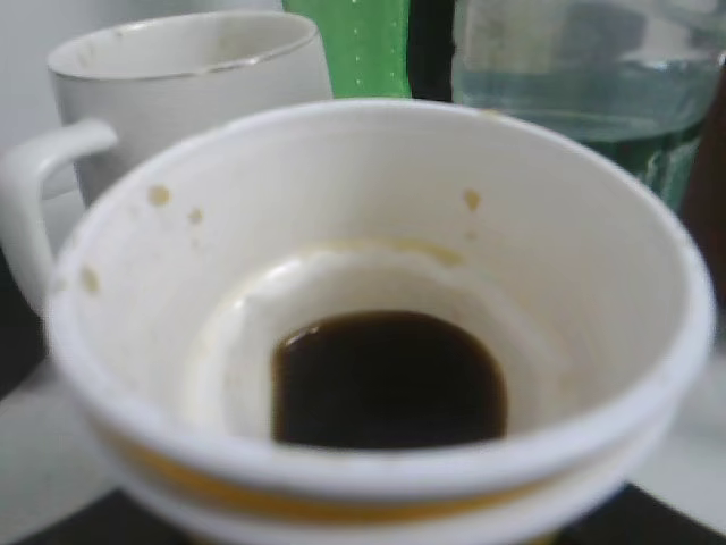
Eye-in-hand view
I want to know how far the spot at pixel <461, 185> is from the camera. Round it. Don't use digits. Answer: Ten centimetres.
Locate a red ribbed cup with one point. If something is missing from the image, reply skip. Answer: skip
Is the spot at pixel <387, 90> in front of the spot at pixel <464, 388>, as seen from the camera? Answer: No.
